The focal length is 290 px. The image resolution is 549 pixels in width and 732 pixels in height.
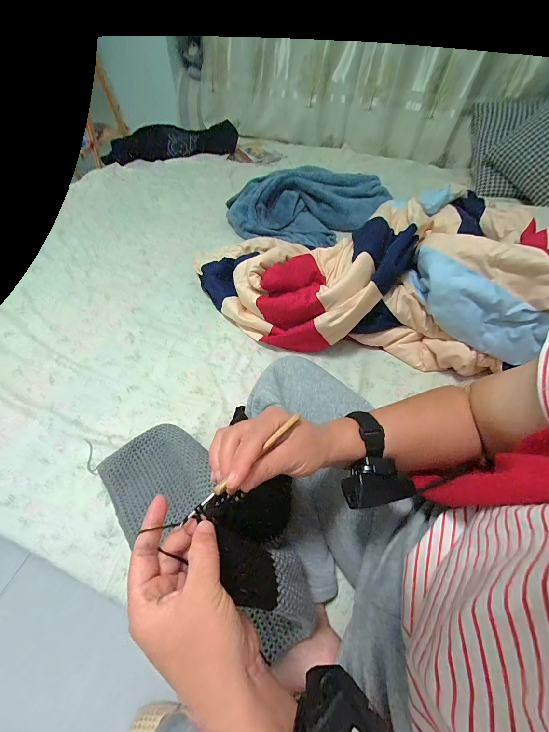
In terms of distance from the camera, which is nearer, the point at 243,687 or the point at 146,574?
the point at 243,687

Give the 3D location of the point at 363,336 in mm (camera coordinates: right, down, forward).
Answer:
(202, -66, 666)

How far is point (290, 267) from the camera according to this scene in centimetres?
60.7

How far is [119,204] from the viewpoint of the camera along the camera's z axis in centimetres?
105.6

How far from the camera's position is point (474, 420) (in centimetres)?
32.9

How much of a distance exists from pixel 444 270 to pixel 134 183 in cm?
118.4

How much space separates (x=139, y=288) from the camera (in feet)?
2.569

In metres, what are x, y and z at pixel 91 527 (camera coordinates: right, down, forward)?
(-0.283, 0.250, 0.453)

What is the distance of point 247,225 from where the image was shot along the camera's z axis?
37.43 inches

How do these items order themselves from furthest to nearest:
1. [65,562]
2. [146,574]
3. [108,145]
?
[108,145] → [65,562] → [146,574]

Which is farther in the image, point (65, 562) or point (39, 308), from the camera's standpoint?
point (39, 308)

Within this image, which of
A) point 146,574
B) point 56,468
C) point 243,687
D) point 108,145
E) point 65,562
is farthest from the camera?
point 108,145

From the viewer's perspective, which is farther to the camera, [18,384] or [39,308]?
[39,308]

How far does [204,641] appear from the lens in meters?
0.186

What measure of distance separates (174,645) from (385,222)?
2.481 feet

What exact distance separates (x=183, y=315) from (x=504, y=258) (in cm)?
66.1

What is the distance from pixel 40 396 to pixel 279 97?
158.2cm

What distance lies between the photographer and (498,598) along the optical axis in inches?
7.12

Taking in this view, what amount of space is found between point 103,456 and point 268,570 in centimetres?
33.2

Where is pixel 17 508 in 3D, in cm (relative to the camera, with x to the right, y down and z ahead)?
(-40.6, 22.5, 46.3)

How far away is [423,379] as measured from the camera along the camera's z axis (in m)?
0.646

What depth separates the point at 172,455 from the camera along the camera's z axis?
0.477m

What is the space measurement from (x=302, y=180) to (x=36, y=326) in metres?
0.827
